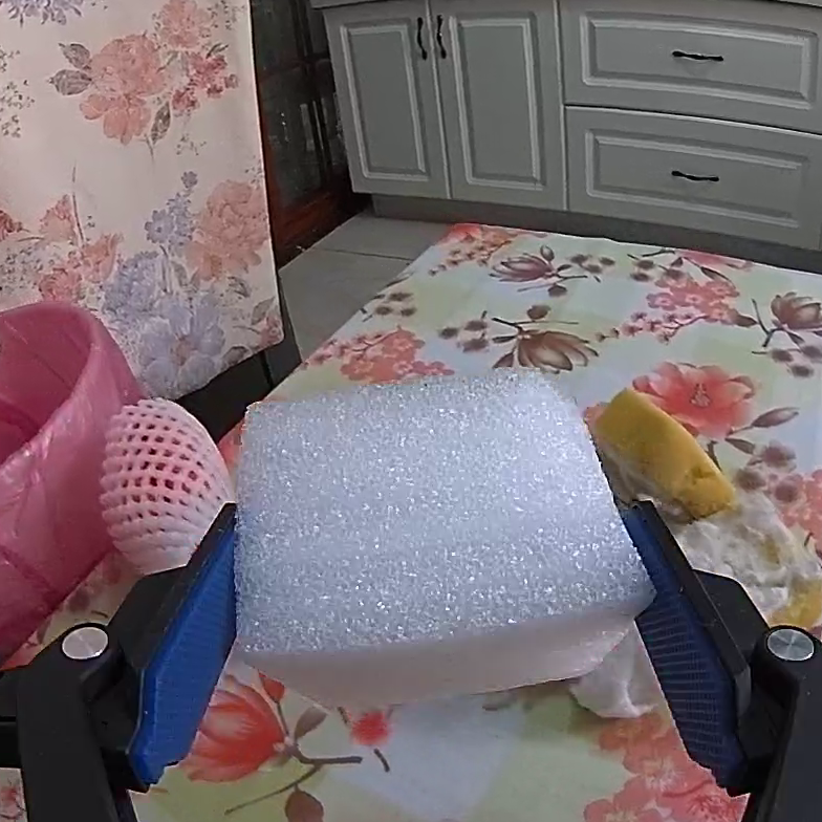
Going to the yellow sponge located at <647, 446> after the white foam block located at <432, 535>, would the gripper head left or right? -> Right.
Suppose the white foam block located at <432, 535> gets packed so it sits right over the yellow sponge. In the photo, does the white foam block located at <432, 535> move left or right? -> Right.
